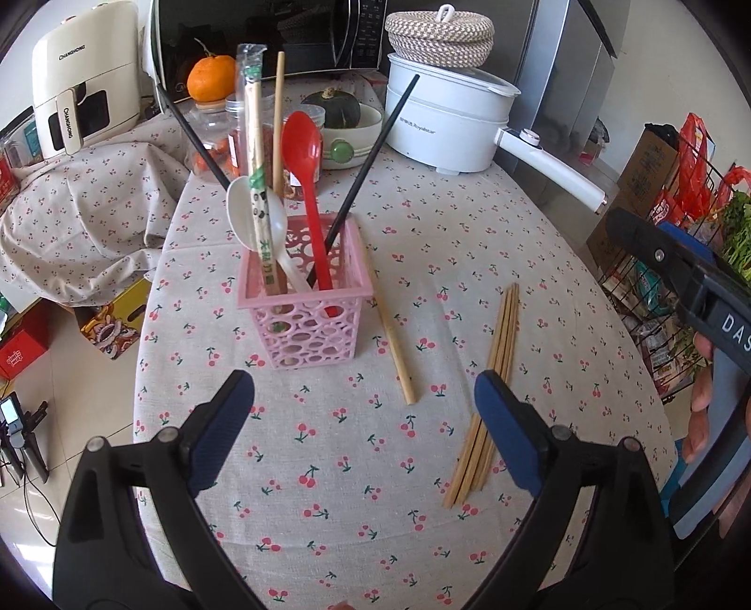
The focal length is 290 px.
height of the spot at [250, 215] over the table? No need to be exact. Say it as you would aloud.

Twelve centimetres.

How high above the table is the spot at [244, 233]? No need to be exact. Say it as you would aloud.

Eleven centimetres.

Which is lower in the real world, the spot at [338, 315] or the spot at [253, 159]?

The spot at [338, 315].

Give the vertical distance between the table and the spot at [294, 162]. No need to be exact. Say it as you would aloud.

Thirteen centimetres.

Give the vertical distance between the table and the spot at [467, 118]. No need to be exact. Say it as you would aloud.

Eleven centimetres.

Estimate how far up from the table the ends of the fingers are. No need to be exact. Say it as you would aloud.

Ten centimetres.

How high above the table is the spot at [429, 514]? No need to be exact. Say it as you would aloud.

Zero centimetres.

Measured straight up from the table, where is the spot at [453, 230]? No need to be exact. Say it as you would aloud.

Zero centimetres.

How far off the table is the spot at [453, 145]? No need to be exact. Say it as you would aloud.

Six centimetres.

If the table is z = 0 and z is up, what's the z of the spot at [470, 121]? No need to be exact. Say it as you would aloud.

Eleven centimetres.

